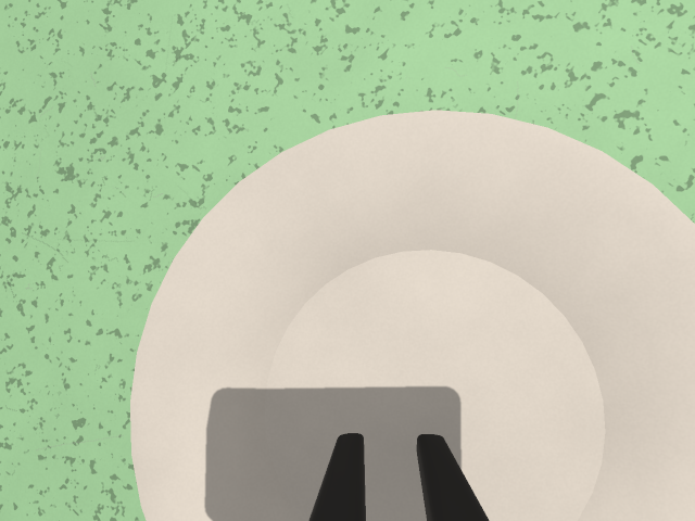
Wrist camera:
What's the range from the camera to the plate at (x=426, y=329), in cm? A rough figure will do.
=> 15
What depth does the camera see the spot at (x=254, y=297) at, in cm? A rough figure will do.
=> 15
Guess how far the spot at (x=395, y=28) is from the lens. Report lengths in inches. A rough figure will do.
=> 6
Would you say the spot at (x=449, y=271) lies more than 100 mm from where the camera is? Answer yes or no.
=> Yes.
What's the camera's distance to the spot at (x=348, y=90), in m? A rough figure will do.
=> 0.16
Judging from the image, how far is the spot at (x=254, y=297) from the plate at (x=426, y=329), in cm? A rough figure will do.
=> 5
